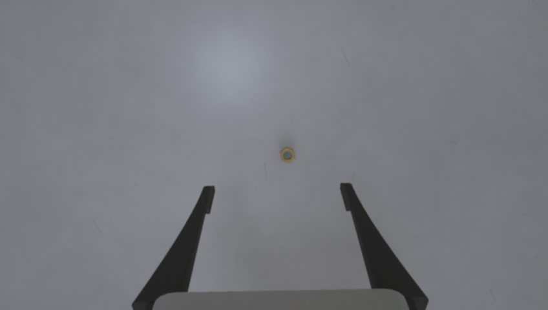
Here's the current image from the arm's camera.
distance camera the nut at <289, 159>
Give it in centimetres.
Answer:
23.0 centimetres.
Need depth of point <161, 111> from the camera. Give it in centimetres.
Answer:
22.7 centimetres.
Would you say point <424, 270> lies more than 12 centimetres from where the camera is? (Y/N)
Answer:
Y.
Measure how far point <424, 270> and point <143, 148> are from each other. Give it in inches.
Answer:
8.8 inches.
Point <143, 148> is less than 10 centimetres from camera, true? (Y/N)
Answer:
N.
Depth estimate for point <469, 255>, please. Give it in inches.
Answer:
9.8 inches.
